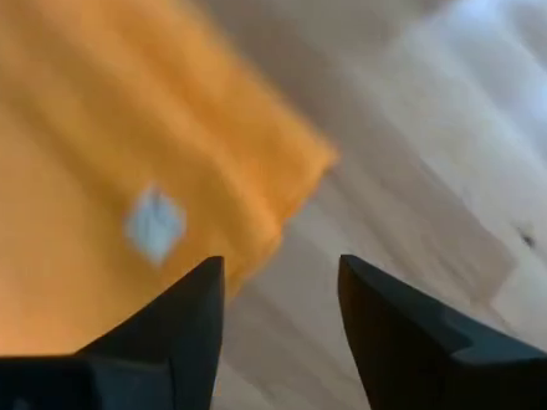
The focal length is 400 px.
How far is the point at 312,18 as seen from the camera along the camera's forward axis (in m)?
0.204

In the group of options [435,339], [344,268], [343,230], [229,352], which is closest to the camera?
[435,339]

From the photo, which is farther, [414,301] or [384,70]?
[384,70]

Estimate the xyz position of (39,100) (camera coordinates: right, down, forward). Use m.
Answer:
(-0.097, -0.043, 0.159)

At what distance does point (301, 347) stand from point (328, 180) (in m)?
0.085

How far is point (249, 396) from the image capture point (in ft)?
0.638

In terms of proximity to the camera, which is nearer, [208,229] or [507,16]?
[208,229]

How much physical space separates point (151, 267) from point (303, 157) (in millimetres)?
90

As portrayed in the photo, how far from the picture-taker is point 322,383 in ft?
0.685

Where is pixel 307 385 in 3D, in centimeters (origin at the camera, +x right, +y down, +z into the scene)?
(1.7, 9.2, 20.6)

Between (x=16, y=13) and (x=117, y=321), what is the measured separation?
13.5cm

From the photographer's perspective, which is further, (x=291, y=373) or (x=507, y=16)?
(x=507, y=16)

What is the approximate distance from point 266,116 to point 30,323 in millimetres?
139

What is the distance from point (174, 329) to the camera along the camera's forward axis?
0.064 meters

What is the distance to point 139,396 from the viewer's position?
0.044 metres

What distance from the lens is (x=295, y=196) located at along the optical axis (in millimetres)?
201

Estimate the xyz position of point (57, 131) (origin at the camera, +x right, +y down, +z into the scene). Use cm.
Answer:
(-9.0, -3.1, 16.2)

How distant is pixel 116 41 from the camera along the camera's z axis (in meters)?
0.170

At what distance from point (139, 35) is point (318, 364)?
0.591ft

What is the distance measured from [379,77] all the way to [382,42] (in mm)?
19

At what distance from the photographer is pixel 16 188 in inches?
6.19

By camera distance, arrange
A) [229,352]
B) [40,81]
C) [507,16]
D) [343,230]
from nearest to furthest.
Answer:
[40,81]
[229,352]
[343,230]
[507,16]

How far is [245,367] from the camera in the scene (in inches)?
7.62
